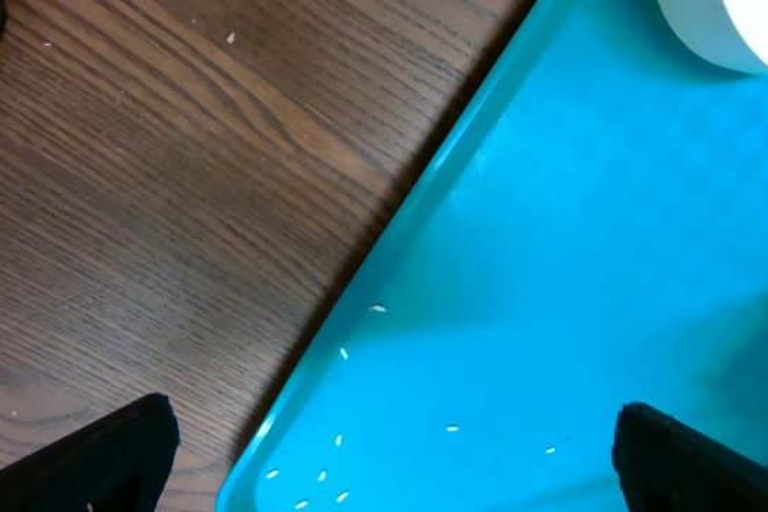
Which way should the end effector shift to line up with the teal tray at (602, 270), left or right?
right
How much farther forward along the approach axis is the teal tray at (602, 270) than the fingertips, in inches? Just the number.
4.6
